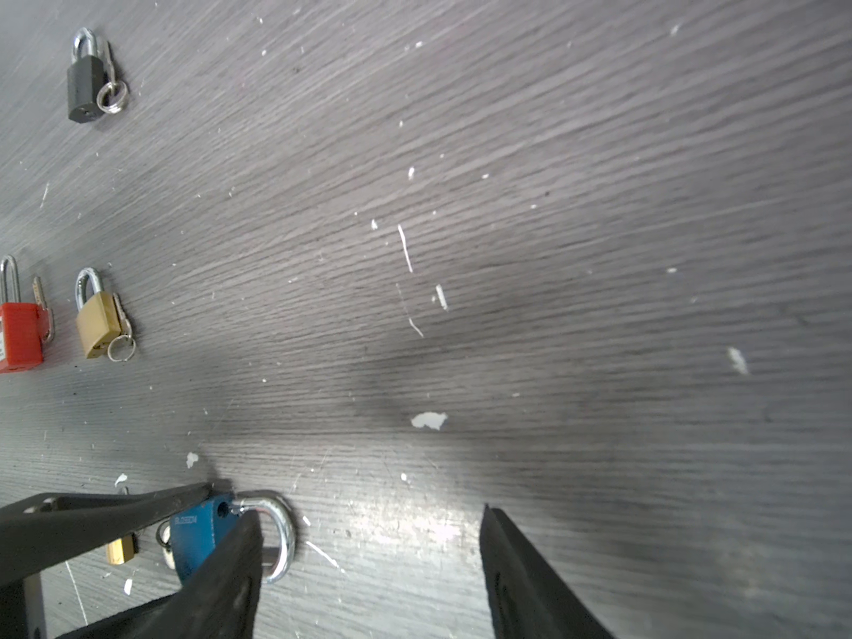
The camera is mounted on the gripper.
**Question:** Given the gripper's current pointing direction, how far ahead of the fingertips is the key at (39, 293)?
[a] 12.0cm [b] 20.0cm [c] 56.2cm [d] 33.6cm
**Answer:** b

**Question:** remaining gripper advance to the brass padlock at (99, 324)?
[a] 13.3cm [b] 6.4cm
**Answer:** a

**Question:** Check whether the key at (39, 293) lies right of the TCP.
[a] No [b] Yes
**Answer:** a

